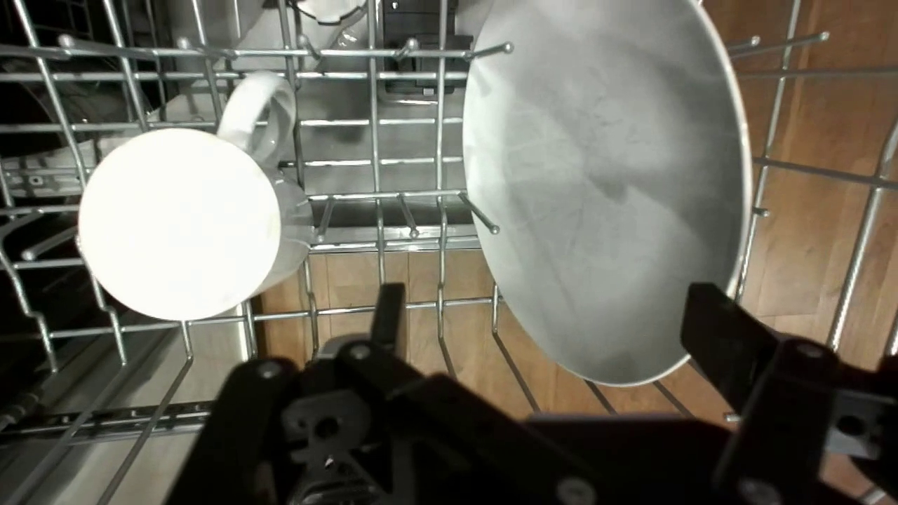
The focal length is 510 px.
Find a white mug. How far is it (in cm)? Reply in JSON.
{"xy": [179, 224], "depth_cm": 22.2}
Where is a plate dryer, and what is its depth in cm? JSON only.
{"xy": [442, 160], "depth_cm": 33.6}
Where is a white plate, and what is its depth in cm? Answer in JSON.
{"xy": [604, 176], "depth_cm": 23.0}
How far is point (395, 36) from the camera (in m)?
0.327
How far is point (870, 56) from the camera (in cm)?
98.8
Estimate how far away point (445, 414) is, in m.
0.088
